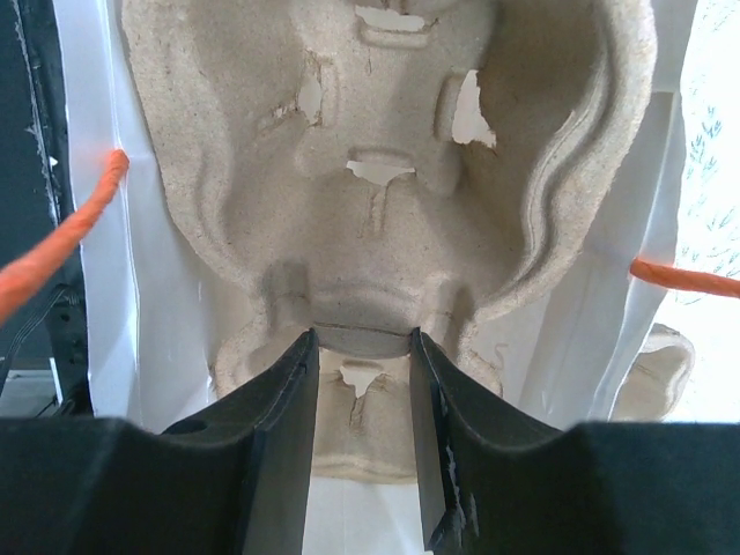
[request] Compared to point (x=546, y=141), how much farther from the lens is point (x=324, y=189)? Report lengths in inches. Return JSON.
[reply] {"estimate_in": 1.9}
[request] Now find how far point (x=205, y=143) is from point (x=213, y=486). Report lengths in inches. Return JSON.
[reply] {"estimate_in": 3.4}
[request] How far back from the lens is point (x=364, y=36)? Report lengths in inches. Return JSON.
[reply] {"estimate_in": 5.4}
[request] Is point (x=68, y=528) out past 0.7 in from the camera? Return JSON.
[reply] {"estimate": true}
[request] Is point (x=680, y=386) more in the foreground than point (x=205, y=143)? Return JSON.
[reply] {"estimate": false}
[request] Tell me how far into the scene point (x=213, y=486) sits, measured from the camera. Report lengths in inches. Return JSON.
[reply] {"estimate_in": 2.0}
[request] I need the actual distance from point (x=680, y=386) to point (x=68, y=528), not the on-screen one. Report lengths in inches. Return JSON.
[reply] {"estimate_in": 19.1}
